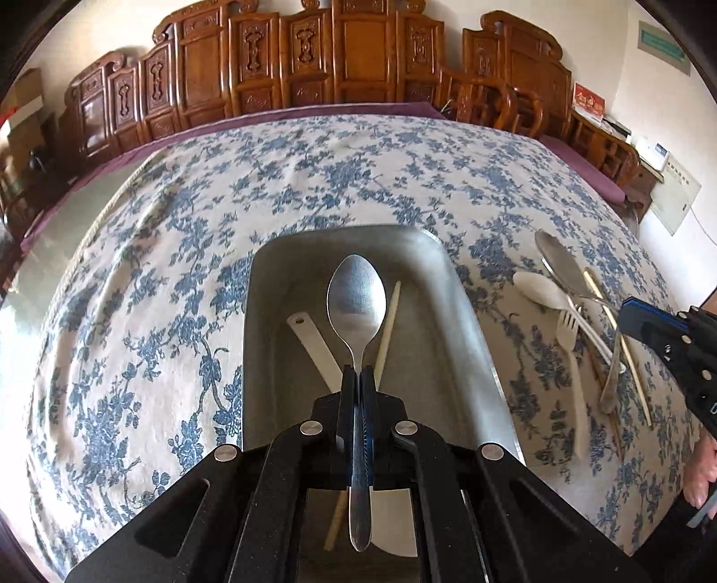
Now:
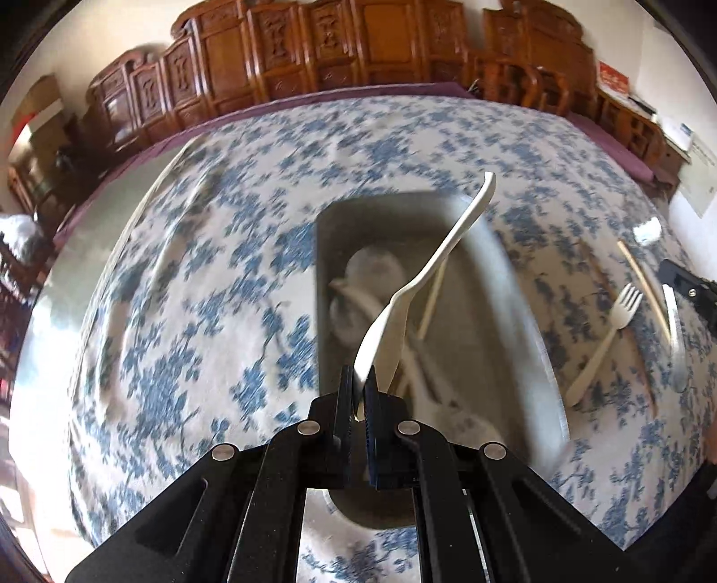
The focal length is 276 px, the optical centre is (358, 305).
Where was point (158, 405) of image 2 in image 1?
[102, 449]
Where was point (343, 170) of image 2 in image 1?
[298, 194]
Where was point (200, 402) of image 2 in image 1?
[140, 451]
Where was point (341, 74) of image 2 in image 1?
[313, 90]
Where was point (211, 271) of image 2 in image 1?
[152, 305]
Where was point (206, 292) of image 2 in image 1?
[146, 329]
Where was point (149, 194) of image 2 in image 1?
[105, 211]
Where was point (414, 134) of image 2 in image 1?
[379, 156]
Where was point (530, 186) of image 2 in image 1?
[501, 213]
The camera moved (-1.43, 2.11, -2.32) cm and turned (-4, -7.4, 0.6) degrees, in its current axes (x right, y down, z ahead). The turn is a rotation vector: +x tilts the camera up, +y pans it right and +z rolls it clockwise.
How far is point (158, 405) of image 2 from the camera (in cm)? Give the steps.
Same point in image 1: (102, 449)
Lens distortion: too large to triangulate
Estimated depth ~ 17.8 cm
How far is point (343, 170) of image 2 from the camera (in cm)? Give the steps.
Same point in image 1: (298, 194)
Lens distortion: too large to triangulate
Estimated depth ~ 31.5 cm
